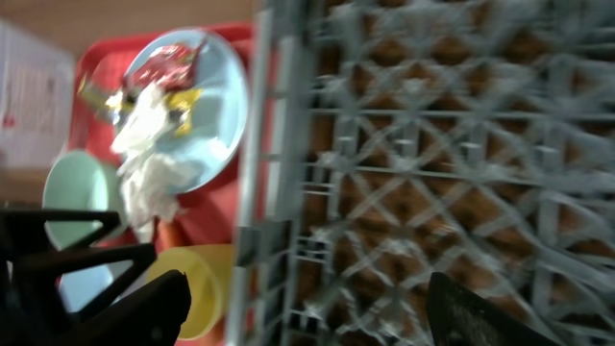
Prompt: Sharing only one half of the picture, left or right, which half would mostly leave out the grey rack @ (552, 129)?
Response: left

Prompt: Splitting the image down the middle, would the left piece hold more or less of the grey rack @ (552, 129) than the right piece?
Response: less

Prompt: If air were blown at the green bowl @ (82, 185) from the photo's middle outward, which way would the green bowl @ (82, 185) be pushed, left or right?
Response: left

